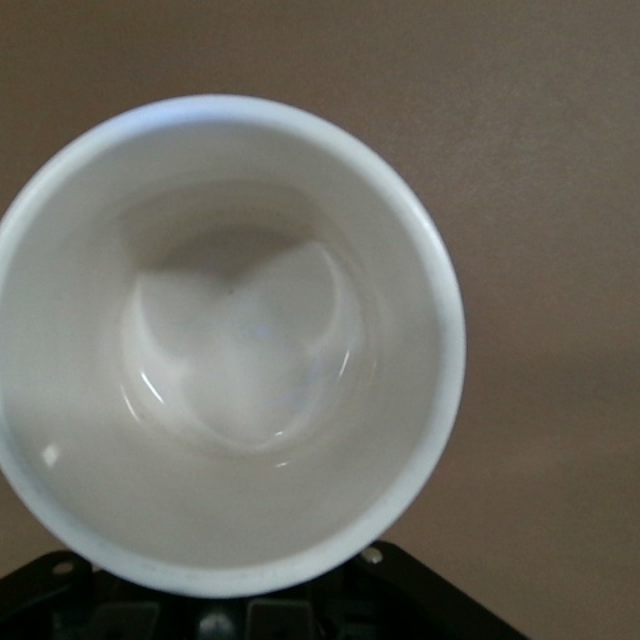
Any idea how wide the cup @ (216, 327) is? Roughly is fine.
roughly 4 in
